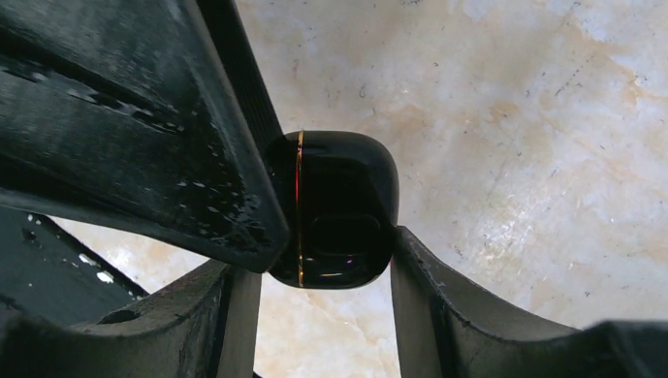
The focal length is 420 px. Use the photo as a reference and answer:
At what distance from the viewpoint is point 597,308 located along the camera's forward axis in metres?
0.217

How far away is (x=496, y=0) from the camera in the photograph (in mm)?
203

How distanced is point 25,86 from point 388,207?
90mm

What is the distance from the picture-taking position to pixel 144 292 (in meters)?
0.269

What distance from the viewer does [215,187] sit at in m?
0.084

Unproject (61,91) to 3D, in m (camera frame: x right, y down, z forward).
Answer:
(-0.047, -0.017, 0.072)

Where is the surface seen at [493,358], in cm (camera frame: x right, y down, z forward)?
(2.0, 2.1, 5.2)

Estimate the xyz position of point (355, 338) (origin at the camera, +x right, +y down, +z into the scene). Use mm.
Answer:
(13, 87, 246)

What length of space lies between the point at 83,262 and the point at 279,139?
0.215 metres

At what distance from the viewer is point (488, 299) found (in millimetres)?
85

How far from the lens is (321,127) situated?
230 mm

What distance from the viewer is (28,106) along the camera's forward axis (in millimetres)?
72

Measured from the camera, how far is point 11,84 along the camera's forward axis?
70 millimetres

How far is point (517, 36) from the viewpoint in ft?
0.669

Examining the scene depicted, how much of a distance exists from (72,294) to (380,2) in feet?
0.867

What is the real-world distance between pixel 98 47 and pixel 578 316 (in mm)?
244

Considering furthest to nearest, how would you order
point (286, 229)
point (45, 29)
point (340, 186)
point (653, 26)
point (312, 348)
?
point (312, 348)
point (653, 26)
point (340, 186)
point (286, 229)
point (45, 29)

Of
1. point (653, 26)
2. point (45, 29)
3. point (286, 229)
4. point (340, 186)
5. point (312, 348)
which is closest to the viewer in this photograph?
point (45, 29)

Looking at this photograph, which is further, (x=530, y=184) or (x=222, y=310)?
(x=530, y=184)

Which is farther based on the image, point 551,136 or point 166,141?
point 551,136

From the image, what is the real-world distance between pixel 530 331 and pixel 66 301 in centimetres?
30.3

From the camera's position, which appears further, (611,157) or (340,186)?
(611,157)
